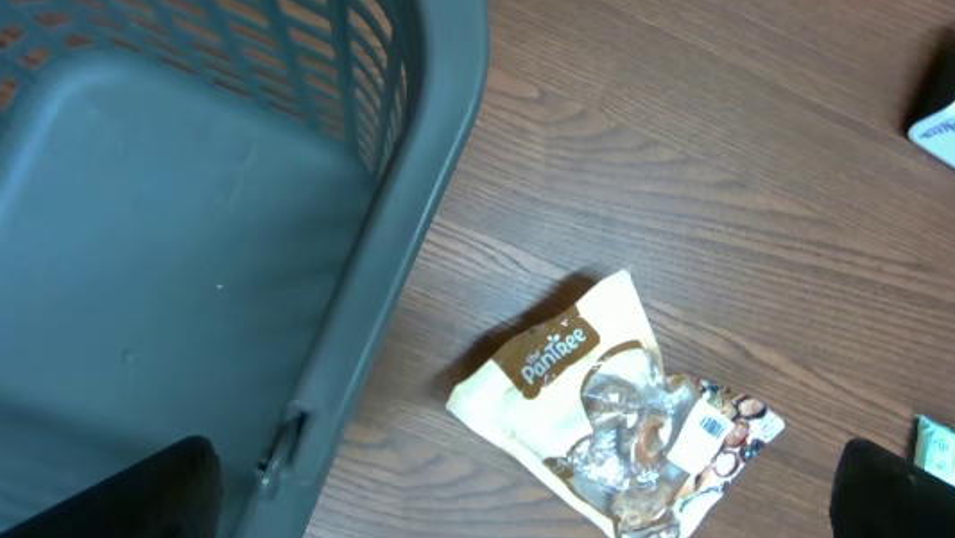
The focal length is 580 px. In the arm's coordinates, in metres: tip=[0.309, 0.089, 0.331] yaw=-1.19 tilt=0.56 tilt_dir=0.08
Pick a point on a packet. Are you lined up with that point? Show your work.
Packet: pixel (633, 436)
Spot straight below the gripper: (432, 345)
Gap right in the image: about 0.142 m
Gap up in the image: about -0.062 m
Image right, in the arm's axes = (cos(yaw), sin(yaw)) = (cos(-1.19), sin(-1.19)) = (0.372, -0.928)
Image up, in the arm's axes = (-sin(yaw), cos(yaw)) = (0.928, 0.372)
Move = gap right * image right + gap up * image up = 0.142 * (0.372, -0.928) + (-0.062) * (0.928, 0.372) = (-0.005, -0.155) m
Goal = tip + move = (0.309, 0.089) + (-0.005, -0.155) = (0.304, -0.066) m
Length of the move = sqrt((-0.005)^2 + (-0.155)^2) = 0.155 m
Lined up (within 0.02 m)? 0.155 >= 0.02, so no
